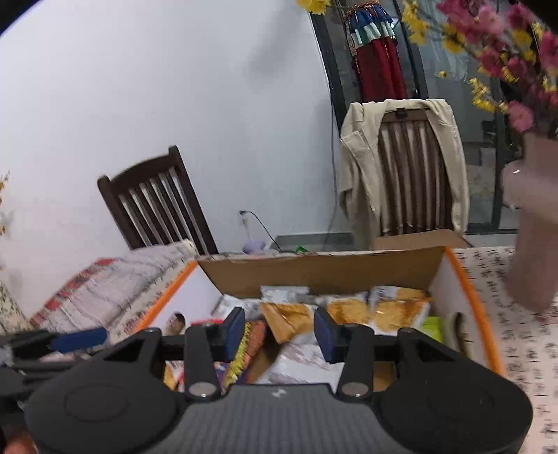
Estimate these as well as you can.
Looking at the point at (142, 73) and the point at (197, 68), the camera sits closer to the point at (142, 73).
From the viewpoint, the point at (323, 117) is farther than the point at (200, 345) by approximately fifty-three inches.
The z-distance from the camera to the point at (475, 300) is seven inches.
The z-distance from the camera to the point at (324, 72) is fifty-one inches.
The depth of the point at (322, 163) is sixty-one inches.
